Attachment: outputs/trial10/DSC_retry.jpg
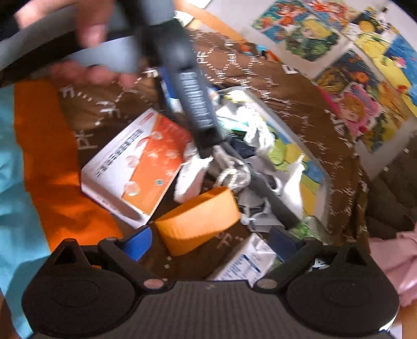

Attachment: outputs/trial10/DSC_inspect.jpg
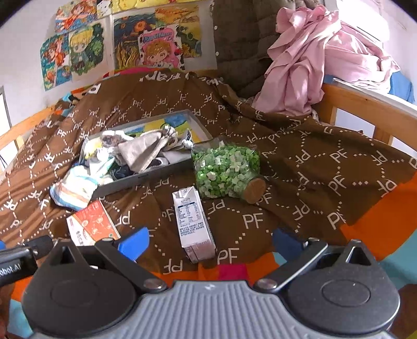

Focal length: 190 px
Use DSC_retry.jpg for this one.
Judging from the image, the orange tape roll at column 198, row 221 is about 3.5 inches long.
